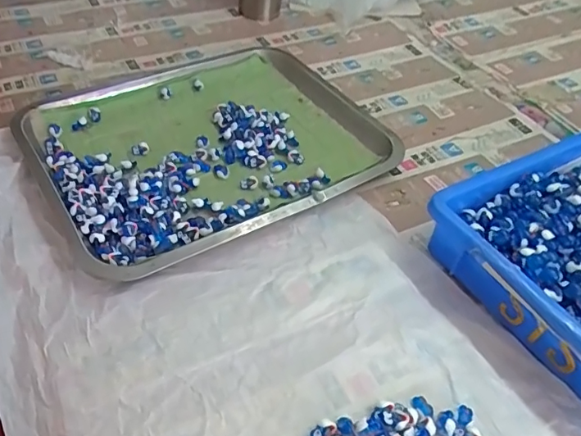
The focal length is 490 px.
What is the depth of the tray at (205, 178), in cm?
52.7
